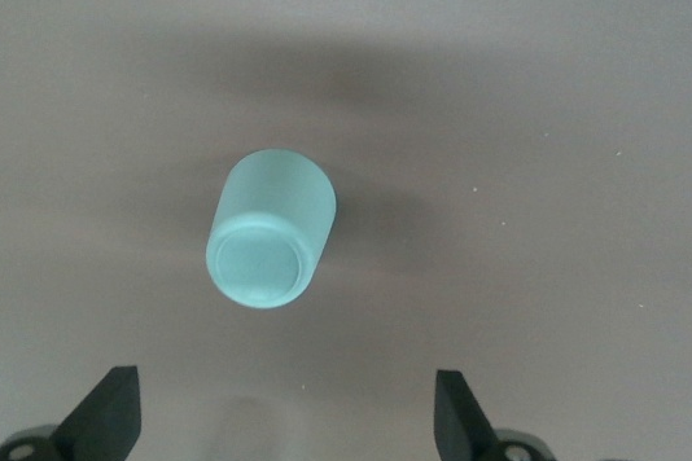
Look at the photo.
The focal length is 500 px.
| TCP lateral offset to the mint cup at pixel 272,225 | left by 1.5 centimetres |
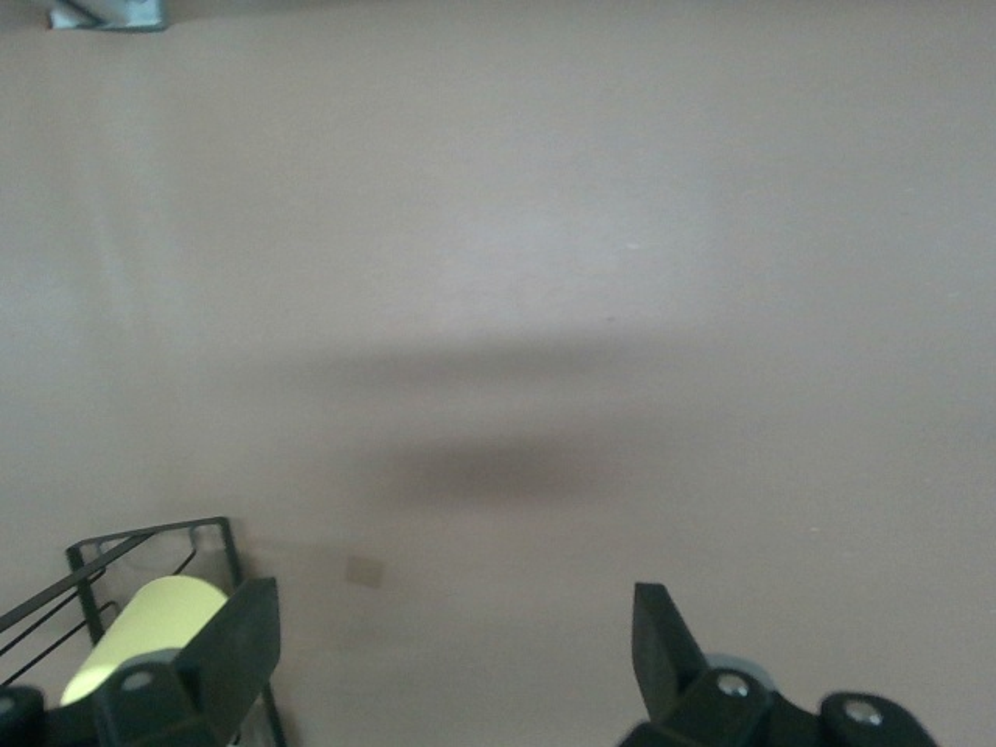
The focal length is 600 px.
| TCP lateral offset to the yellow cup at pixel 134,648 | left by 18.9 centimetres |
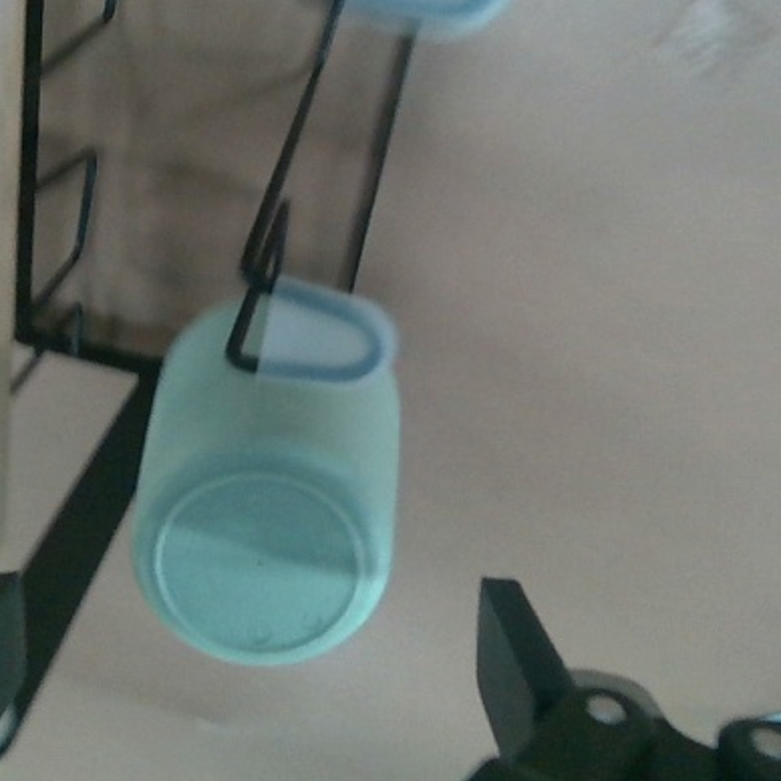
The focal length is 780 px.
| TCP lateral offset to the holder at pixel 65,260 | left by 8.6 centimetres |
